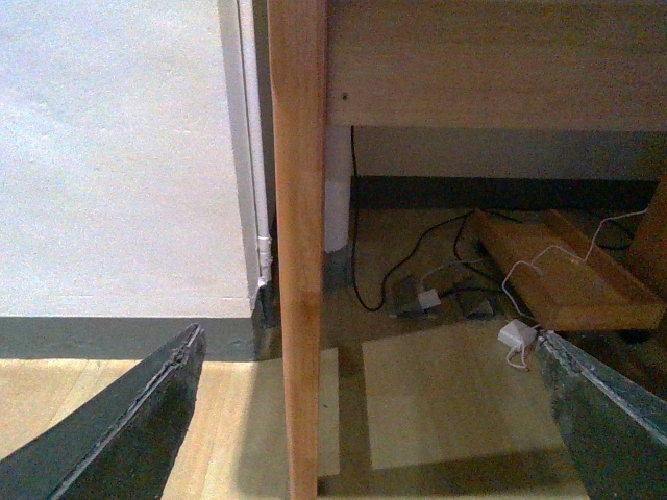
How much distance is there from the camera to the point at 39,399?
0.742 m

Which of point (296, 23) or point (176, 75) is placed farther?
point (176, 75)

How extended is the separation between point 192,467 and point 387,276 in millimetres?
638

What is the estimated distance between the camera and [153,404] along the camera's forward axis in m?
0.077

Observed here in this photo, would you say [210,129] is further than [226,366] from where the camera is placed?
No

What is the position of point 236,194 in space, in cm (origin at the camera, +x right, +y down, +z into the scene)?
(-15.2, -9.7, 65.2)

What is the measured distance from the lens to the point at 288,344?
1.382 feet

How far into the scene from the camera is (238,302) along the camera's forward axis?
29.91 inches

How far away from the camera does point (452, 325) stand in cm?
94.4

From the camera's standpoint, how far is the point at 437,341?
2.945ft

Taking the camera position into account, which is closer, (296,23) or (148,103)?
(296,23)

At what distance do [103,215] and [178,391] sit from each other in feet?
2.187

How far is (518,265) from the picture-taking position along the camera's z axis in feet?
3.157

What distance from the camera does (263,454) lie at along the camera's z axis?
66.7 centimetres

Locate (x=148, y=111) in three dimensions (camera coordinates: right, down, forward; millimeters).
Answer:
(-258, -201, 578)

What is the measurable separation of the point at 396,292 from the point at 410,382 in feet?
0.939

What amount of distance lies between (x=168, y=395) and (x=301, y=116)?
0.242 meters

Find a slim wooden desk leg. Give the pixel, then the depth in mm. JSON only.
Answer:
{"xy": [300, 260], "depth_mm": 365}
